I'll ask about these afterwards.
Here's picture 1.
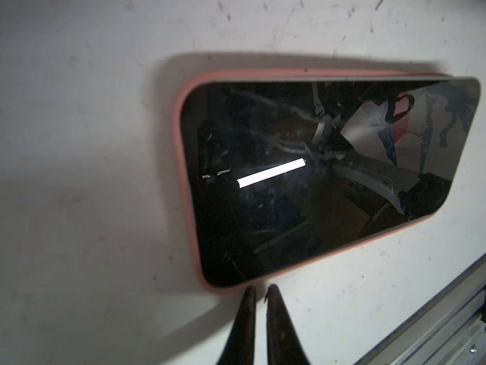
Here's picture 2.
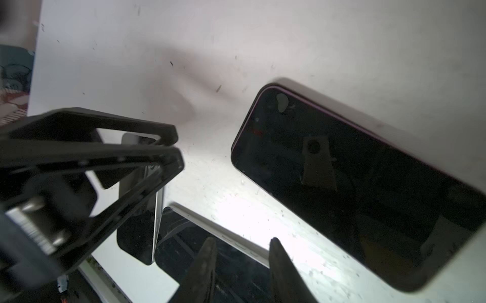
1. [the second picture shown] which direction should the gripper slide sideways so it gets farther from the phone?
Left
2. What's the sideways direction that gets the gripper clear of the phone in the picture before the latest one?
Left
